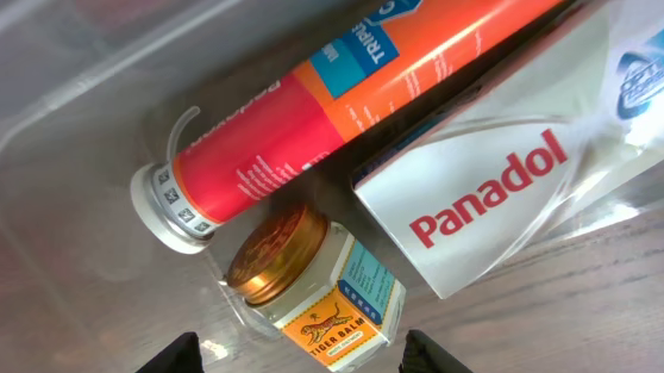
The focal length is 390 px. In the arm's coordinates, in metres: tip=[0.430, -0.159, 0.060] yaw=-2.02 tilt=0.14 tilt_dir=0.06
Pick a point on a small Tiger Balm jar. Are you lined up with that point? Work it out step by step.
Small Tiger Balm jar: pixel (323, 292)
Spot straight below the gripper: (307, 301)
Gap right in the picture ≈ 0.005 m
Gap up in the picture ≈ 0.004 m
Picture right, in the arm's axes = (cos(yaw), sin(yaw)) = (cos(-2.02), sin(-2.02)) = (-0.434, -0.901)
Picture up, in the arm's axes = (-sin(yaw), cos(yaw)) = (0.901, -0.434)
Move = gap right × picture right + gap up × picture up = 0.005 × (-0.434, -0.901) + 0.004 × (0.901, -0.434) = (0.001, -0.006) m
New position = tip + move = (0.430, -0.159) + (0.001, -0.006) = (0.431, -0.165) m
Distance to move = √(0.001² + (-0.006)²) = 0.006 m
Lined up (within 0.02 m)? 0.006 < 0.02, so yes
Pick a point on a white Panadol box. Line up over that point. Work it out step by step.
White Panadol box: pixel (495, 192)
Spot straight below the gripper: (307, 301)
Gap right in the picture ≈ 0.055 m
Gap up in the picture ≈ 0.032 m
Picture right, in the arm's axes = (cos(yaw), sin(yaw)) = (cos(-2.02), sin(-2.02)) = (-0.434, -0.901)
Picture up, in the arm's axes = (-sin(yaw), cos(yaw)) = (0.901, -0.434)
Move = gap right × picture right + gap up × picture up = 0.055 × (-0.434, -0.901) + 0.032 × (0.901, -0.434) = (0.005, -0.063) m
New position = tip + move = (0.430, -0.159) + (0.005, -0.063) = (0.435, -0.222) m
Distance to move = √(0.005² + (-0.063)²) = 0.063 m
Already lined up (within 0.02 m)? 0.063 ≥ 0.02, so no
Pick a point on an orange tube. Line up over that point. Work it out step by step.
Orange tube: pixel (364, 105)
Spot straight below the gripper: (307, 301)
Gap right in the picture ≈ 0.015 m
Gap up in the picture ≈ 0.057 m
Picture right, in the arm's axes = (cos(yaw), sin(yaw)) = (cos(-2.02), sin(-2.02)) = (-0.434, -0.901)
Picture up, in the arm's axes = (-sin(yaw), cos(yaw)) = (0.901, -0.434)
Move = gap right × picture right + gap up × picture up = 0.015 × (-0.434, -0.901) + 0.057 × (0.901, -0.434) = (0.045, -0.038) m
New position = tip + move = (0.430, -0.159) + (0.045, -0.038) = (0.475, -0.197) m
Distance to move = √(0.045² + (-0.038)²) = 0.059 m
Already lined up (within 0.02 m)? 0.059 ≥ 0.02, so no
